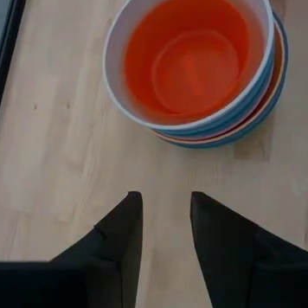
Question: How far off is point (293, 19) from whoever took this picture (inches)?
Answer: 14.4 inches

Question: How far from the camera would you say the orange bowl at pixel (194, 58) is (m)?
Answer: 0.296 metres

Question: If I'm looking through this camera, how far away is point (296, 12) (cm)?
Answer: 36.5 centimetres

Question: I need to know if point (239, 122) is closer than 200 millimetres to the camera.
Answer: No

